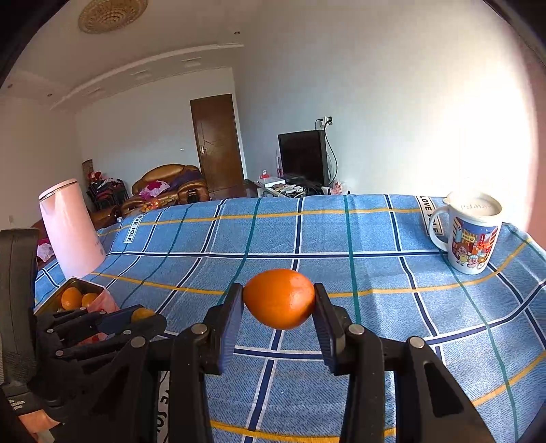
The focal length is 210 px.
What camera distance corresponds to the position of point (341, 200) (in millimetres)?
345

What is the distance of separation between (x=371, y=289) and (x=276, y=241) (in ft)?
0.529

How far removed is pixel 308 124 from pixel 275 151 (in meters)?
0.917

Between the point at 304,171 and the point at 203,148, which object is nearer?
the point at 304,171

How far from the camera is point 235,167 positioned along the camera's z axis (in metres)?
4.345

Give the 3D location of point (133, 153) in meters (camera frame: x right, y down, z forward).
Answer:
(-2.841, -1.623, 3.245)

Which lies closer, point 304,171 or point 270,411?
point 270,411

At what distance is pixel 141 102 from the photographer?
2.924 metres

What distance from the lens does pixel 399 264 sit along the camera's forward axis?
0.825ft

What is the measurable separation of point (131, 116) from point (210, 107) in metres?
1.684

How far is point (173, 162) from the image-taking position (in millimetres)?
3687

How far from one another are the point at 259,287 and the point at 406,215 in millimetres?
303

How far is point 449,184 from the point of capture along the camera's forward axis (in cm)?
74.9

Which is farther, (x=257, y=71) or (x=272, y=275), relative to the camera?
(x=257, y=71)

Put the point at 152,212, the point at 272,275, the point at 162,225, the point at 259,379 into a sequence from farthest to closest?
the point at 152,212 > the point at 162,225 > the point at 259,379 > the point at 272,275

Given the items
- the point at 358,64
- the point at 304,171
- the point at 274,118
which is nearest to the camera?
the point at 358,64

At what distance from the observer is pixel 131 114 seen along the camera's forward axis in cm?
292.4

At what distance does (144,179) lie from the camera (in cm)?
320.6

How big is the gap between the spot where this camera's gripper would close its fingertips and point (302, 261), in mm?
166

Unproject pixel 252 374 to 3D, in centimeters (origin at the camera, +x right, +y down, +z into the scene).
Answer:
(-2.0, 11.8, 14.8)

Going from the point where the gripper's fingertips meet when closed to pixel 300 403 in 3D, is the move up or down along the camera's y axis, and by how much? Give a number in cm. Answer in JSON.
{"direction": "down", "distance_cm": 9.0}

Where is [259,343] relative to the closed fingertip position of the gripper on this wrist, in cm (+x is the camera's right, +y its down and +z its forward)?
(-1.6, 6.7, 5.1)

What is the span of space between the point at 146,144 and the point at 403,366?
179.49 inches

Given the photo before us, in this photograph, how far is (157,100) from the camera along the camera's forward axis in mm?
3060

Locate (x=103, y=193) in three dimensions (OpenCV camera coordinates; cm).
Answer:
(-315.8, -76.2, 284.0)

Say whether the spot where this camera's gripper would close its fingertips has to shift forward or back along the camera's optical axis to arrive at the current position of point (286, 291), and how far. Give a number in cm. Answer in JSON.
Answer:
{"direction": "back", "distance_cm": 3.1}

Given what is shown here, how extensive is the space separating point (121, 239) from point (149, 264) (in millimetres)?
177
